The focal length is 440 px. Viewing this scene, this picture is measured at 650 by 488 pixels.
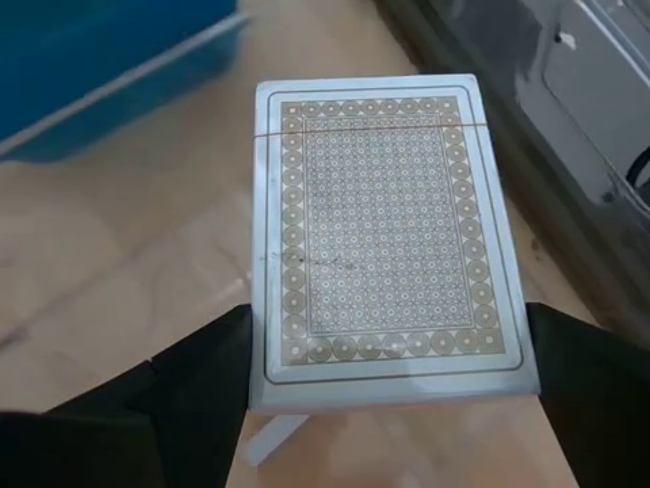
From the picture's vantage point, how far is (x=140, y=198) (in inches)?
7.52

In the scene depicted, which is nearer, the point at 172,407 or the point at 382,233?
the point at 172,407

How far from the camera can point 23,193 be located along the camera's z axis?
189 millimetres

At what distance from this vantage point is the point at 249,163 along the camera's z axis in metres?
0.197

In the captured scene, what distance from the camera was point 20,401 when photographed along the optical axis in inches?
6.77

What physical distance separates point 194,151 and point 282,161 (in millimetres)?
95

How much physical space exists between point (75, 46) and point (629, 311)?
0.231 meters

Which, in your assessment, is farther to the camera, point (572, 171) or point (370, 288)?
point (572, 171)

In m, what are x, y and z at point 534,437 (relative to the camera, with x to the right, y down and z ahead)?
(0.089, 0.082, 0.180)

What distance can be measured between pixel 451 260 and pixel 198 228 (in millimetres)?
121

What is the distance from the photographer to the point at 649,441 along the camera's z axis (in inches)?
2.46

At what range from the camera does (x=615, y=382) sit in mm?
69

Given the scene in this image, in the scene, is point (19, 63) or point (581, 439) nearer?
point (581, 439)

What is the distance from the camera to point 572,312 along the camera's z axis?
19.0cm

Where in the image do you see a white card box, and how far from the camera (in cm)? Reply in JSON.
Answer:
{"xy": [377, 232], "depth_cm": 10.7}

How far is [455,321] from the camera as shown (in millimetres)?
97

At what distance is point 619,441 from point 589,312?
14.0 centimetres

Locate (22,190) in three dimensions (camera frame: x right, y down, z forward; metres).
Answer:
(-0.127, -0.023, 0.189)
